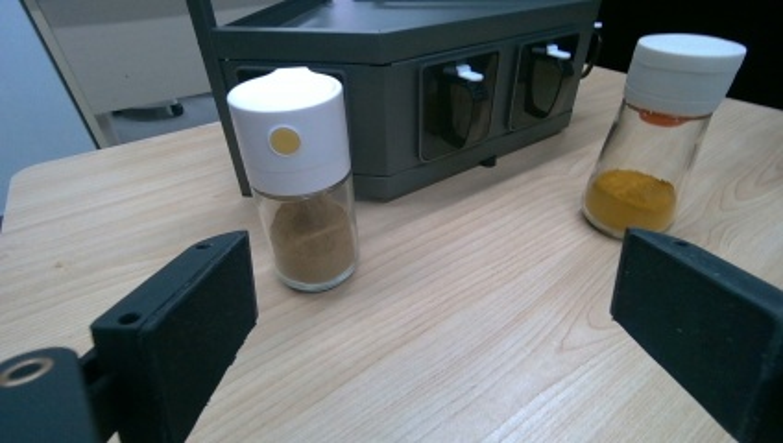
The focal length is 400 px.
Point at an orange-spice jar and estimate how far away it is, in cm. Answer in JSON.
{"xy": [662, 133], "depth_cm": 28.8}
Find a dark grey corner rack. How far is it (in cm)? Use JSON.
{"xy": [397, 56], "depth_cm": 32.0}
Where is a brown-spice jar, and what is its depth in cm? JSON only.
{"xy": [301, 181], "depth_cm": 23.7}
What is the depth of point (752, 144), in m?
0.499
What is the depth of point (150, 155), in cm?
50.3
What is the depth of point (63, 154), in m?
1.429
